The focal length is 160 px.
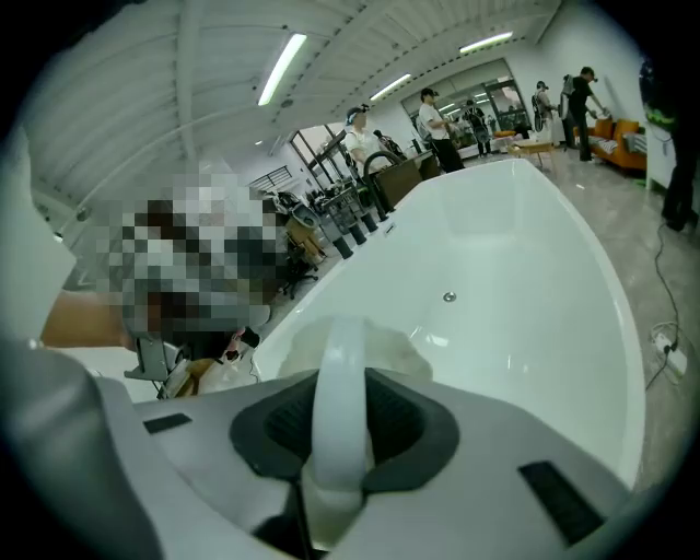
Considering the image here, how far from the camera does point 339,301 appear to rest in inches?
22.33

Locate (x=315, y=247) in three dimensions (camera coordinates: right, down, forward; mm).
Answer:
(-570, -615, 2513)

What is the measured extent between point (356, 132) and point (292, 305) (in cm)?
214.9

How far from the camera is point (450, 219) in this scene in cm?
100.5

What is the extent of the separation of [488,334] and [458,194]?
88.0cm

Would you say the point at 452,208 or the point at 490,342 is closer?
the point at 490,342

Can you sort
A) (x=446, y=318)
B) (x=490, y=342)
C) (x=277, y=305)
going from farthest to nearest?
(x=277, y=305) > (x=446, y=318) > (x=490, y=342)

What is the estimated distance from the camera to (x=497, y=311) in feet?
1.801

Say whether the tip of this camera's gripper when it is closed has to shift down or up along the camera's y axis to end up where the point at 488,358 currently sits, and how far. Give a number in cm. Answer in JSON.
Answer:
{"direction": "down", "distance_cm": 19.3}

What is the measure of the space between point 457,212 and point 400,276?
68.7 cm

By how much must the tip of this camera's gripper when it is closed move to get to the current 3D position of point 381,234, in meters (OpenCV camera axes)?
(0.133, -0.282, 0.593)

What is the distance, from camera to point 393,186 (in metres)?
1.571

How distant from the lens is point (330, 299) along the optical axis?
0.548 m

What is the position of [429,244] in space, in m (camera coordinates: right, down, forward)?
(0.458, -0.254, 0.919)

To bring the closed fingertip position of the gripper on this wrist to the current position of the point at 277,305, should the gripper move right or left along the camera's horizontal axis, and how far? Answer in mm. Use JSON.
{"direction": "left", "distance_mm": 1087}

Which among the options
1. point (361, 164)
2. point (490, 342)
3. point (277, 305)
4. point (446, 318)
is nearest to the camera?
point (490, 342)

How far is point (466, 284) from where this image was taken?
74.2 centimetres

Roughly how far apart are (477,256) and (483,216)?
0.939 ft

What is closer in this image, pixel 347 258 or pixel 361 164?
pixel 347 258

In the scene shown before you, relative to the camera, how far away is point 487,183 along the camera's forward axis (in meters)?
0.730

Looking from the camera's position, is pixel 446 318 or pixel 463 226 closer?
pixel 446 318

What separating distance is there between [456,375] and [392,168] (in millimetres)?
1758

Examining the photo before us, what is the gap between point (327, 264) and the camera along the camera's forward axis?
244.2cm

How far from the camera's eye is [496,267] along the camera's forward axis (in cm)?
69.1

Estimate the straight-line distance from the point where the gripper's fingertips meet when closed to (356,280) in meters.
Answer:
0.507

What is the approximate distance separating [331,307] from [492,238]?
3.432 ft

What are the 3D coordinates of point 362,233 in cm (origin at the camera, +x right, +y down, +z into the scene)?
(4.3, -22.3, 66.8)
